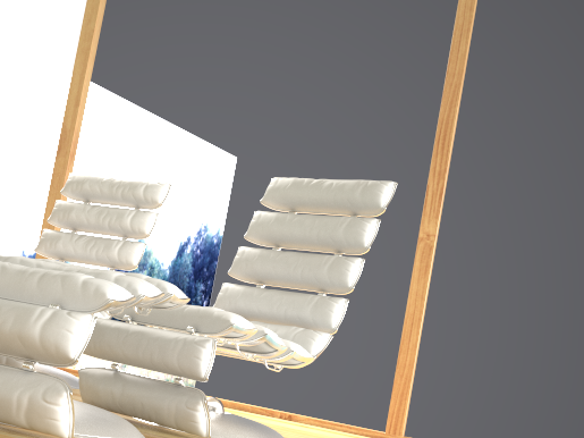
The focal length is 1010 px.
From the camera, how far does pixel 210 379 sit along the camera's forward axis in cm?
478

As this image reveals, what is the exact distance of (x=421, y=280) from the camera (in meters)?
4.65

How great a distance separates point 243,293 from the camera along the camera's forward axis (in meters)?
3.63

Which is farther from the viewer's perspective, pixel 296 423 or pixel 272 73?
pixel 272 73

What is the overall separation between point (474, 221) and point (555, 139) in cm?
51

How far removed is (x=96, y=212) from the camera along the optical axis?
454 cm

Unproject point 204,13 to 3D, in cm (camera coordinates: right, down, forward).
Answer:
(-44, -104, 510)

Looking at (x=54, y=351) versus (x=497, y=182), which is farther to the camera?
(x=497, y=182)

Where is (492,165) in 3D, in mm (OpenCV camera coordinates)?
(906, -242, 4700)

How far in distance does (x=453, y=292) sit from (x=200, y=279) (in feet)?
3.92

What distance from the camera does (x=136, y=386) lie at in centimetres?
304

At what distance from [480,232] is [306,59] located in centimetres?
118

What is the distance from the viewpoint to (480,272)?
15.2 feet

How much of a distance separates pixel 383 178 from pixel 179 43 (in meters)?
1.26

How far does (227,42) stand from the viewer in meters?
5.05

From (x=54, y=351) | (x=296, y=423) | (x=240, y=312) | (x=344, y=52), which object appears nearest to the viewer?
(x=54, y=351)

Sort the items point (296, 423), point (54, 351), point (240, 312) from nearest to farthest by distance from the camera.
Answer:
point (54, 351)
point (240, 312)
point (296, 423)

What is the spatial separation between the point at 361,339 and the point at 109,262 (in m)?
1.21

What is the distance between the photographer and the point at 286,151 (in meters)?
4.90

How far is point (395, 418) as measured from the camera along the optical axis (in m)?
4.57

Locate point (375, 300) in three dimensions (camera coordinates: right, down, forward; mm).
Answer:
(384, 376, 4696)

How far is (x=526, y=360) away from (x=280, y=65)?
181 centimetres

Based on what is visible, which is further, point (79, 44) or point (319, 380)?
point (79, 44)
